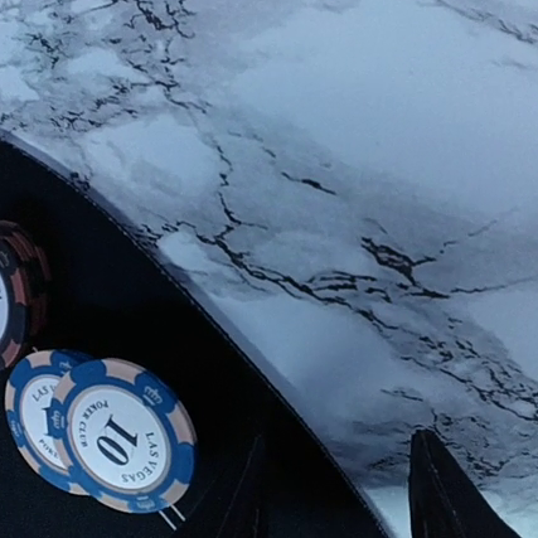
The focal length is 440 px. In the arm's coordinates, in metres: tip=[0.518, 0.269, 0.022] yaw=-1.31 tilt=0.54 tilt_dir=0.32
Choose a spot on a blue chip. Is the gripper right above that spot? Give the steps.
Blue chip: at (122, 430)
Where the gripper would land: (340, 443)
Error right in the image ≈ -0.050 m
Error up in the image ≈ 0.007 m
Image right, in the arm's axes = (cos(yaw), sin(yaw)) = (cos(-1.31), sin(-1.31)) = (0.258, -0.966)
Image up, in the arm's axes = (-sin(yaw), cos(yaw)) = (0.966, 0.258)
Move = error right × image right + error up × image up = -0.050 × (0.258, -0.966) + 0.007 × (0.966, 0.258) = (-0.006, 0.050) m
New position = tip + move = (0.518, 0.269) + (-0.006, 0.050) = (0.512, 0.319) m
Length of the move = √((-0.006)² + 0.050²) = 0.050 m
Lined up (within 0.02 m)? 0.050 ≥ 0.02, so no
